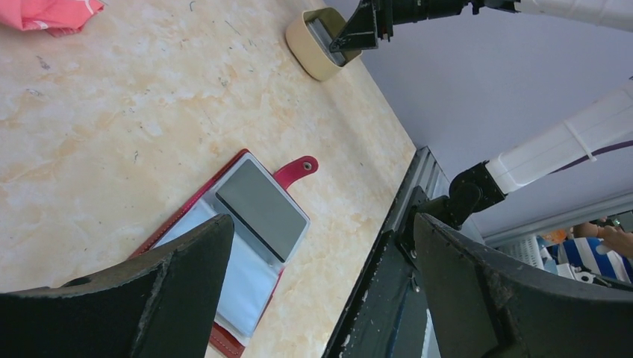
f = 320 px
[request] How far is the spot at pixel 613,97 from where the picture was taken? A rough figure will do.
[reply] 39 centimeters
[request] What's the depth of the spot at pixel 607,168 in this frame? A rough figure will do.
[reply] 69 centimeters
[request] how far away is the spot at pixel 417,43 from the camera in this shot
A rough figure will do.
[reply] 73 centimeters
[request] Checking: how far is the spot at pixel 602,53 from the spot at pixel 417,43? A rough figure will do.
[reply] 35 centimeters
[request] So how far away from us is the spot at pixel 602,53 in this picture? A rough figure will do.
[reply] 61 centimeters
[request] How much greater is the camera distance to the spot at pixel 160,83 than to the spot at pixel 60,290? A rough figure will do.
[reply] 22 centimeters
